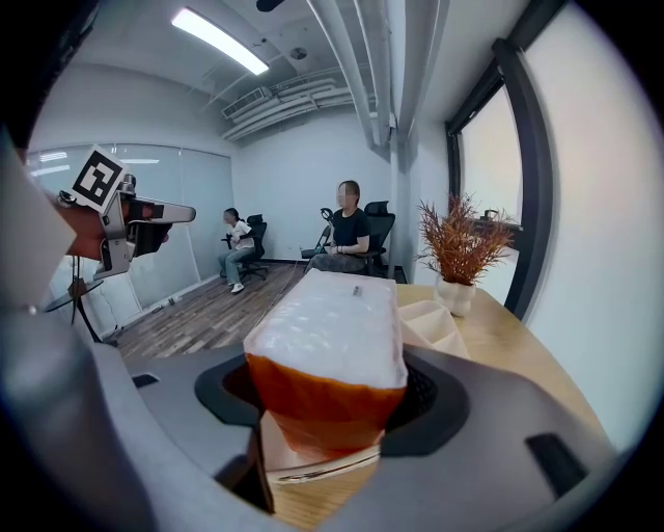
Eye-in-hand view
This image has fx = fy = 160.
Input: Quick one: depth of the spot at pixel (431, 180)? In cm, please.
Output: around 113.5 cm
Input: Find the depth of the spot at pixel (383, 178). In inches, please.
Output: around 86.1 in
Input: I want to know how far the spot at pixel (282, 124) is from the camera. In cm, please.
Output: around 227.2 cm
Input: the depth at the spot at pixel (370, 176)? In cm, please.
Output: around 222.3 cm
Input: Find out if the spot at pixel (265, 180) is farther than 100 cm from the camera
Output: yes
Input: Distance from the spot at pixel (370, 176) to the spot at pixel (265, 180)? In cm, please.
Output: around 196.3 cm
